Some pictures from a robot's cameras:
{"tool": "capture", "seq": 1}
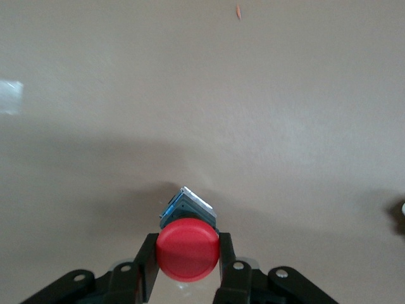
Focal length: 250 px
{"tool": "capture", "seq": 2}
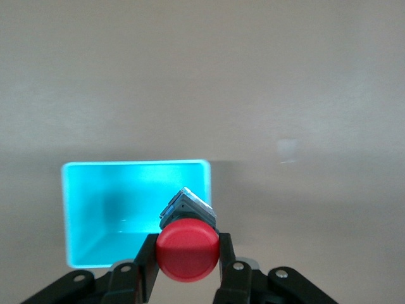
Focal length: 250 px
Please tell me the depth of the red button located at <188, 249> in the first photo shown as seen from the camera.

about 5.9 inches

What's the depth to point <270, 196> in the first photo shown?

about 9.9 inches

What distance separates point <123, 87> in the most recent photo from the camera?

about 12.1 inches

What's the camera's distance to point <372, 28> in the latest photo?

about 11.9 inches

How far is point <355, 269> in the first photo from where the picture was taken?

about 10.5 inches

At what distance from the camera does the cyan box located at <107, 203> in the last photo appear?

about 12.7 inches

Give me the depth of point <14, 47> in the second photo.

about 11.9 inches

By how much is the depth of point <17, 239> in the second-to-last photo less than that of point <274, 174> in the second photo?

3.2 inches

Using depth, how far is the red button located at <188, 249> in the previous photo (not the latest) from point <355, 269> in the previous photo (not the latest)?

about 8.7 inches

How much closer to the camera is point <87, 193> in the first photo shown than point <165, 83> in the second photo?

2.7 inches

